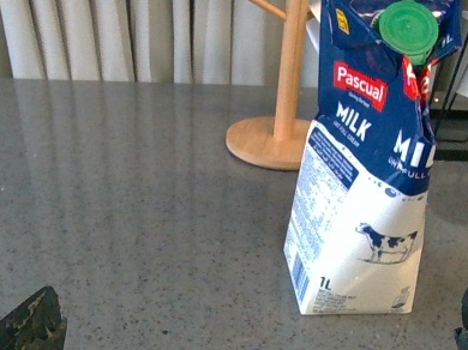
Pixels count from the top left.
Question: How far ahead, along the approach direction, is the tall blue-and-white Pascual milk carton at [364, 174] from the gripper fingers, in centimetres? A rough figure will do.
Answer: 15 centimetres

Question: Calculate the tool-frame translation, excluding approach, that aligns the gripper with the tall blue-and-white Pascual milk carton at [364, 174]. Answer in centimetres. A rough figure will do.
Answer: right by 8 centimetres, down by 5 centimetres

